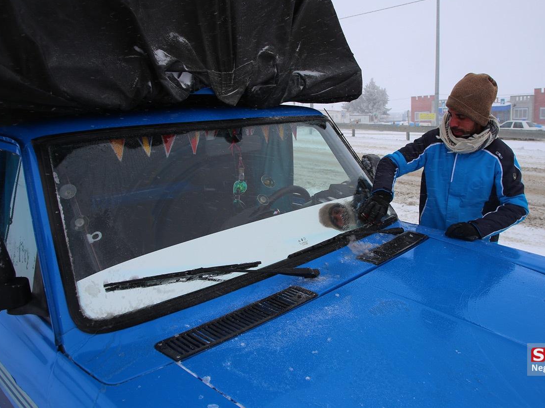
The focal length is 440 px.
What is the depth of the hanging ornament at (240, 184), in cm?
224.2
